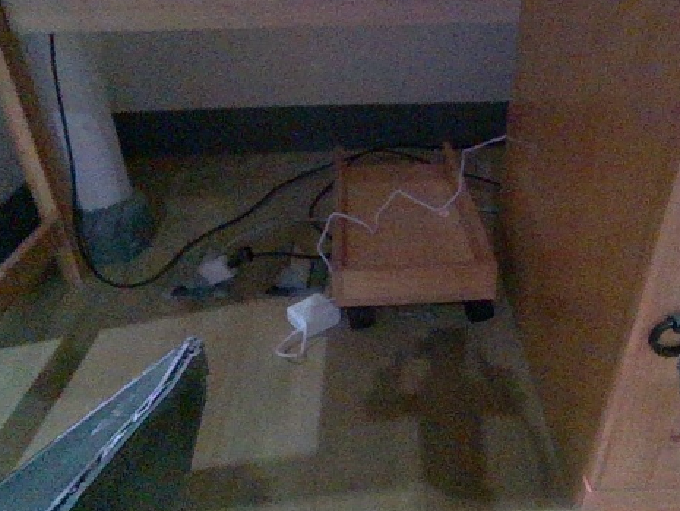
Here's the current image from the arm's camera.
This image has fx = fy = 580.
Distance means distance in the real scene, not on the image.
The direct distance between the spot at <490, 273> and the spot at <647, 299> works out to 438 millimeters.
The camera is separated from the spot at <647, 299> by 442 millimeters.
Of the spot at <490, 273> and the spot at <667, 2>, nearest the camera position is the spot at <667, 2>.
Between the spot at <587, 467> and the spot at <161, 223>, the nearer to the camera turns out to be the spot at <587, 467>.
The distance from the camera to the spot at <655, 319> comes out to 454 millimeters.
